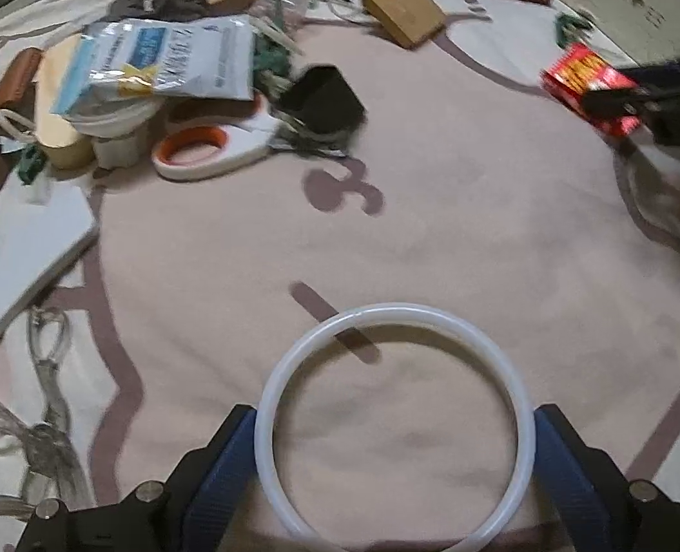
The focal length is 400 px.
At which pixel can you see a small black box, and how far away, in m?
(325,103), 0.151 m

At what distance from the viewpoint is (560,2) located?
0.268 m

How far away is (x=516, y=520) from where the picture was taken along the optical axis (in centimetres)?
9.7

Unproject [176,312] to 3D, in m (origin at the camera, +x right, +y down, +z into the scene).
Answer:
(-0.059, 0.012, 0.134)

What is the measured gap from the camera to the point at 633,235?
14.7 cm

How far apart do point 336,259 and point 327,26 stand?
174mm

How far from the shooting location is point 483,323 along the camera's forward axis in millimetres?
128

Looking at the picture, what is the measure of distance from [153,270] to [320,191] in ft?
0.236

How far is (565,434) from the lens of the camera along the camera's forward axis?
0.275 feet

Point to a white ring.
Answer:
(396, 441)

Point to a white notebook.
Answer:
[35,257]

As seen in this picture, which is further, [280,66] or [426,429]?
[280,66]

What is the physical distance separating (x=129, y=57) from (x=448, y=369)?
19.3 cm

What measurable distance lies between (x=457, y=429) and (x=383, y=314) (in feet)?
0.145

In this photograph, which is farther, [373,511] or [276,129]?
[276,129]

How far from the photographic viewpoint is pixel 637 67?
0.167 meters

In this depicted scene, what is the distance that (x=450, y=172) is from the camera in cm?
16.0

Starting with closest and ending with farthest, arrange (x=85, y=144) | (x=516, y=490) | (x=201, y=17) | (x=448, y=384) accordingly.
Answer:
(x=516, y=490), (x=448, y=384), (x=85, y=144), (x=201, y=17)

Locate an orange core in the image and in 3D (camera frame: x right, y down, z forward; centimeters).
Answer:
(190, 148), at (-7.1, -6.0, 17.0)

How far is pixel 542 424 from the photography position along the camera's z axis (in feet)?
0.311

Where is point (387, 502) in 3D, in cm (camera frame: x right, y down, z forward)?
(1.2, 6.7, 10.4)
